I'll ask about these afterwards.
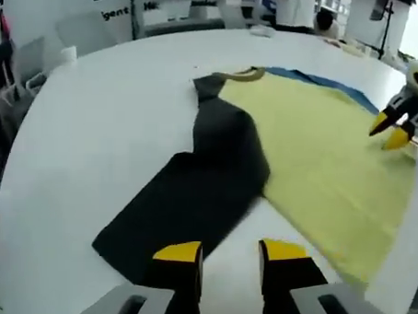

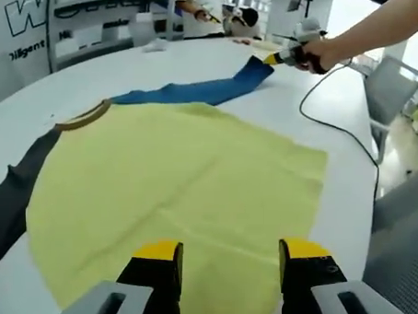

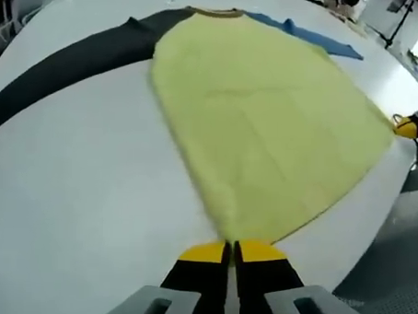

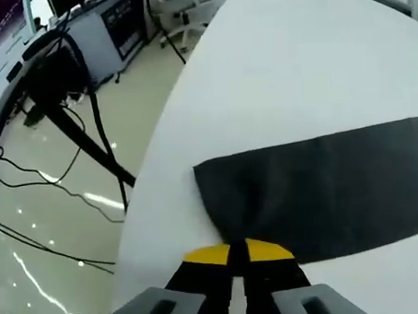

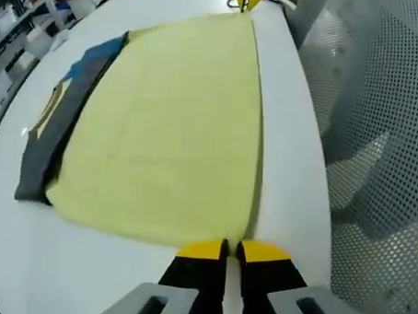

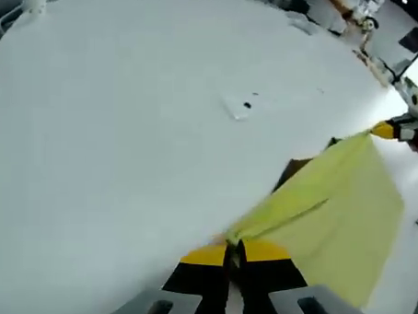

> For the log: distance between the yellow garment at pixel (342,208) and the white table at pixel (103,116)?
29 cm
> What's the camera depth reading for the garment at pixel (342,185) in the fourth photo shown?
12 cm
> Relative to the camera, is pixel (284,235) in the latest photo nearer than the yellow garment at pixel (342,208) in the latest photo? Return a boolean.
true
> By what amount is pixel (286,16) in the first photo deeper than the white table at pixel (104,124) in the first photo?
91 cm
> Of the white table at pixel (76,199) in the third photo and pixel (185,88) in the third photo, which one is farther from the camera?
pixel (185,88) in the third photo
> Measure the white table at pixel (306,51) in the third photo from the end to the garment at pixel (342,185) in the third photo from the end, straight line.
20 cm
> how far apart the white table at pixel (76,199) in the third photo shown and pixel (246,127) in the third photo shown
16 cm
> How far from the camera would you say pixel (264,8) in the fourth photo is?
31 cm
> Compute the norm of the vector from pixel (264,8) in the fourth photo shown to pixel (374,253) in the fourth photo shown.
45 cm
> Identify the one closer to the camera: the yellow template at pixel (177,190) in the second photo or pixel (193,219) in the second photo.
pixel (193,219) in the second photo
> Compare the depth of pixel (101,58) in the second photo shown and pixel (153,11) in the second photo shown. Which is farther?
pixel (153,11) in the second photo shown
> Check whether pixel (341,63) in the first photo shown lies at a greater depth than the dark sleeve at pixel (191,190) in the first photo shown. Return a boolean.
true
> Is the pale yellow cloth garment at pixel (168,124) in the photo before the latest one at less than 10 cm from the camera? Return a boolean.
false
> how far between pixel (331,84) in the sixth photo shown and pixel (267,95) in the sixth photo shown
27 cm
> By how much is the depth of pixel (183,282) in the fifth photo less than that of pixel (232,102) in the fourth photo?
13 cm
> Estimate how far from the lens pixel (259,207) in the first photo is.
18 cm
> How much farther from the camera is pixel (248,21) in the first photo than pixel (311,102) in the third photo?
183 cm
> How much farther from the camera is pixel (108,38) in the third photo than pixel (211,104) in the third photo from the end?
4 cm
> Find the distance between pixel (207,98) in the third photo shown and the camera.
19 cm
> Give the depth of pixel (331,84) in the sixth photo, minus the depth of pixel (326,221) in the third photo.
26 cm
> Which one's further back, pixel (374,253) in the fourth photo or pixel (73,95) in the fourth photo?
pixel (73,95) in the fourth photo
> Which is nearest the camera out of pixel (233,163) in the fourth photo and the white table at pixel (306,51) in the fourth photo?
pixel (233,163) in the fourth photo
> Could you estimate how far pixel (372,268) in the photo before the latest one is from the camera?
7 cm
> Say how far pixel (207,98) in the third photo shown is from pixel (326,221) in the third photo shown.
16 cm
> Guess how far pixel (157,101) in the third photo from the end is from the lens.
138 cm
